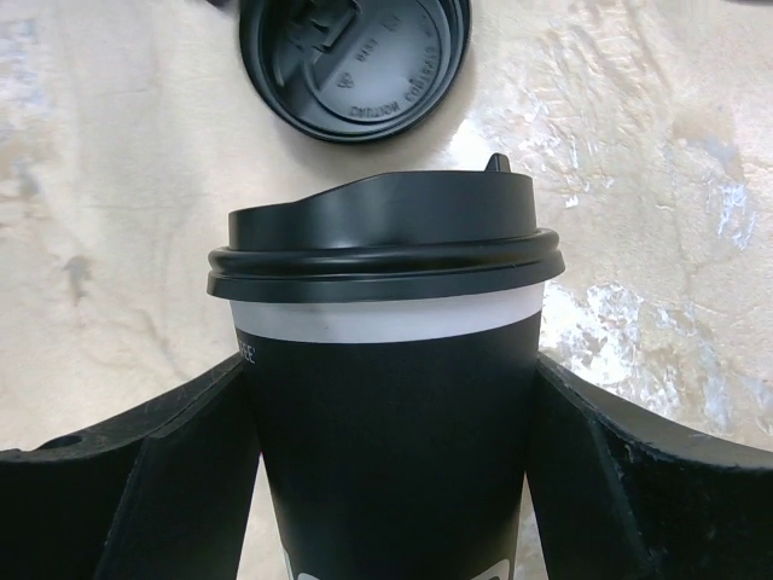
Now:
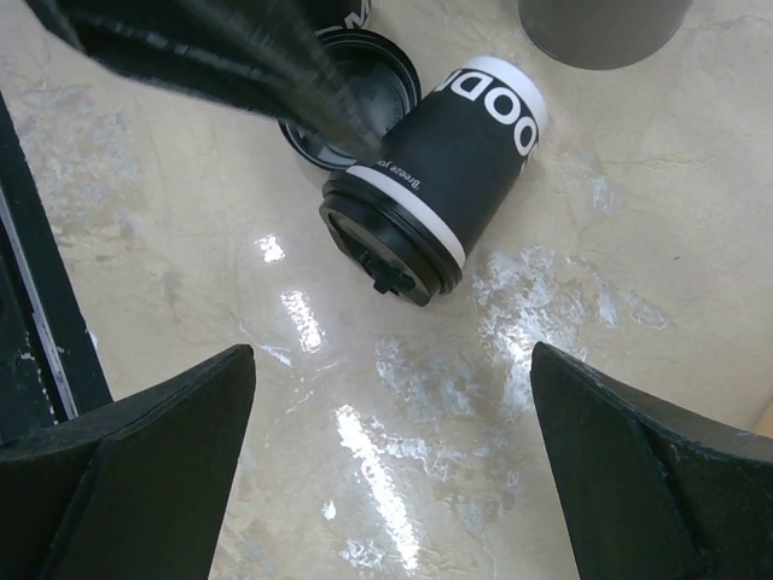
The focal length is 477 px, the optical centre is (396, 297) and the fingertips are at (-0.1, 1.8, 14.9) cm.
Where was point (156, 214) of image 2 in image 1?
[67, 171]
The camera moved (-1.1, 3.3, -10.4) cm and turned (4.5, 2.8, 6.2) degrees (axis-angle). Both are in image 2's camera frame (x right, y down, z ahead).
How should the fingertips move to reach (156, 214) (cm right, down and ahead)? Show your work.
Same point in image 1: (67, 171)
Lens distortion: small
With the camera's turn undone = (67, 171) rotated by (-4.5, -2.8, -6.2) degrees = (27, 244)
Parallax in x = 27 - 156 = -129 px
Pixels from centre = 27 - 396 = -369 px
Depth = (focal length * move right - pixels from centre * move ahead) / parallax = (477 * (-1.1) - (-369) * (-10.4)) / (-129) = (-524.7 - 3837.6) / (-129) = -4362.3 / (-129) = 33.8 cm
Right of the camera ~ -17.2 cm
Down from the camera ~ -5.9 cm
Offset = (right, down, depth) - fingertips = (-17.2, -5.9, 33.8) - (-0.1, 1.8, 14.9) = (-17.1, -7.7, 18.9) cm
Would the fingertips close on that exact spot? no
